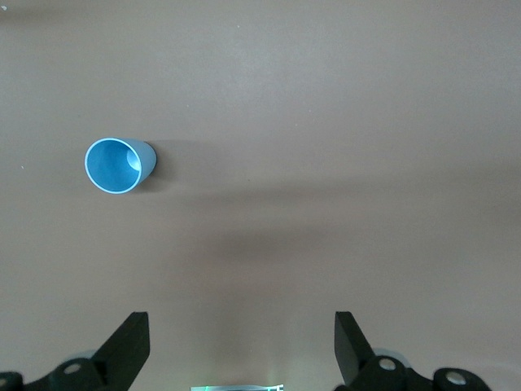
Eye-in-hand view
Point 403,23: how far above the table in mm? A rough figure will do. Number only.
0
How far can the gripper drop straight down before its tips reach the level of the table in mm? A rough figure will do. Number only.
401
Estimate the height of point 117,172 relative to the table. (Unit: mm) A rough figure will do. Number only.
44
